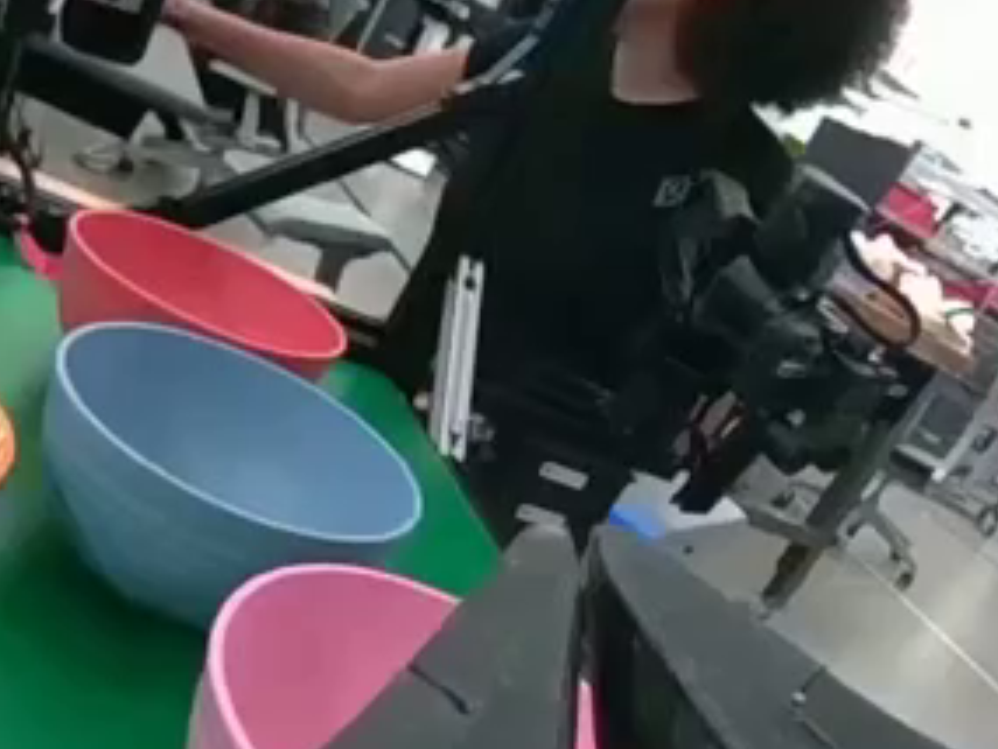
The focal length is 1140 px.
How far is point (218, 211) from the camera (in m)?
0.770
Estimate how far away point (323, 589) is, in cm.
36.3
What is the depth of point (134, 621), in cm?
41.8
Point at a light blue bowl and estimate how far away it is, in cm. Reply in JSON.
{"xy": [309, 481], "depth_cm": 50.7}
